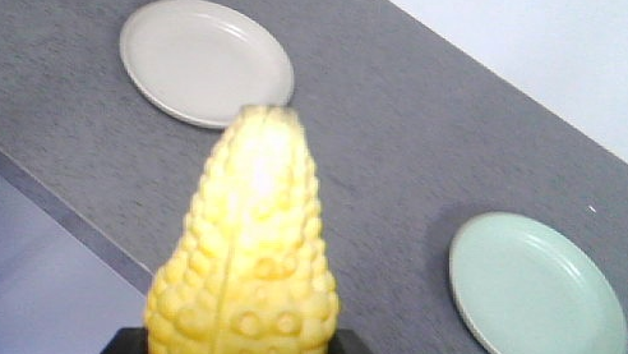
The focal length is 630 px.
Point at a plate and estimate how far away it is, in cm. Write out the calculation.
Pixel: (197, 58)
Edges: (125, 23), (284, 103)
Size in the image = √((284 − 125)² + (103 − 23)²) = 178 px
True size ≈ 19.8 cm
Depth = focal length × true size / size in the image = 630 × 19.8 / 178 = 70.1 cm
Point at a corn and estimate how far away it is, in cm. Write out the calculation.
Pixel: (243, 300)
Edges: (145, 323), (333, 329)
Size in the image = √((333 − 145)² + (329 − 323)²) = 188 px
True size ≈ 3.2 cm
Depth = focal length × true size / size in the image = 630 × 3.2 / 188 = 10.7 cm
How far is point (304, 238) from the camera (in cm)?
10.5
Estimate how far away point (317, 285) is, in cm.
10.6
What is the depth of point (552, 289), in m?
0.670
